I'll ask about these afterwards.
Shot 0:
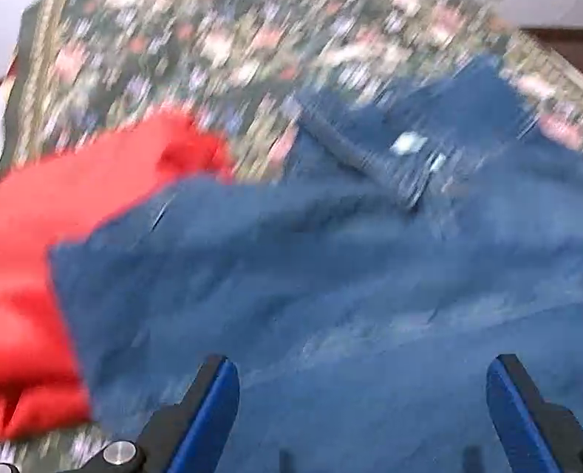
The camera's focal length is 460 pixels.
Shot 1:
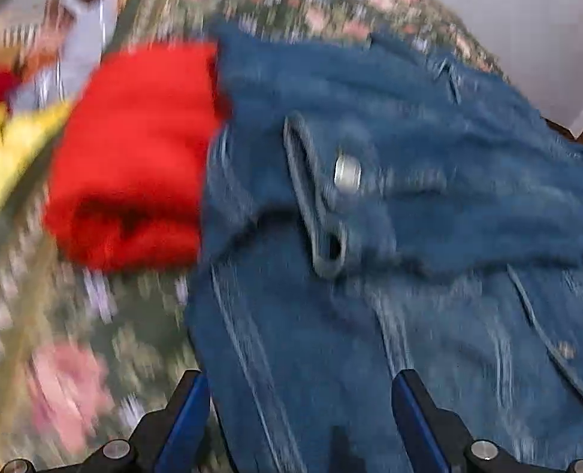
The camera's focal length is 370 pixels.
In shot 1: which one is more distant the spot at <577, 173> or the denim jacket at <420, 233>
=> spot at <577, 173>
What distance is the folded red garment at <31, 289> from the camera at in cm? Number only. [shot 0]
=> 23.7
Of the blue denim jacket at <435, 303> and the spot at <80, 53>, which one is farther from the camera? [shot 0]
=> spot at <80, 53>
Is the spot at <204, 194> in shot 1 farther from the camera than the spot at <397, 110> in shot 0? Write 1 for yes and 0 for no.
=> 0
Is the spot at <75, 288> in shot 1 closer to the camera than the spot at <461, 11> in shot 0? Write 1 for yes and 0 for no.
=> 1
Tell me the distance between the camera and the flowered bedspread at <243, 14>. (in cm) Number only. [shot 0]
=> 54.3
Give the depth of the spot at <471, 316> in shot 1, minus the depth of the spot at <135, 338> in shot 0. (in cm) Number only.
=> -3.6
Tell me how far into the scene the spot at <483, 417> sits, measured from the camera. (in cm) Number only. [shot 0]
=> 17.6
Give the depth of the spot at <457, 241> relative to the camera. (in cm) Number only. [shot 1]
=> 21.8
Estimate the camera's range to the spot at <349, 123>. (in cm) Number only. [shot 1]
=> 22.2
